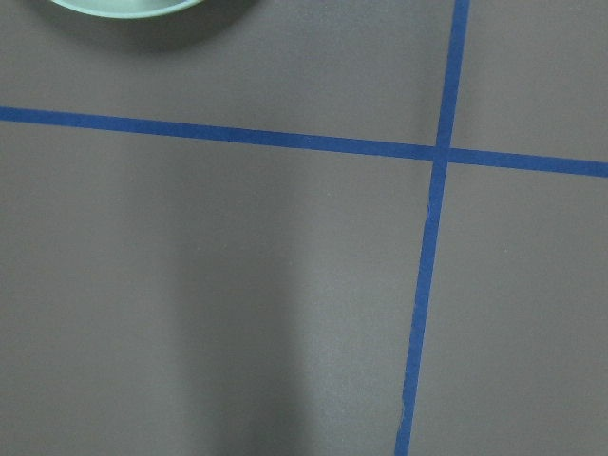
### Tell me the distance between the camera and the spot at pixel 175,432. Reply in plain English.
The depth is 34.6 cm.

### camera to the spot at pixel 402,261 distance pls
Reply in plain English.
It's 32.1 cm away.

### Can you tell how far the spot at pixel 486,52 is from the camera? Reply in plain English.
It's roughly 30.1 cm from the lens.

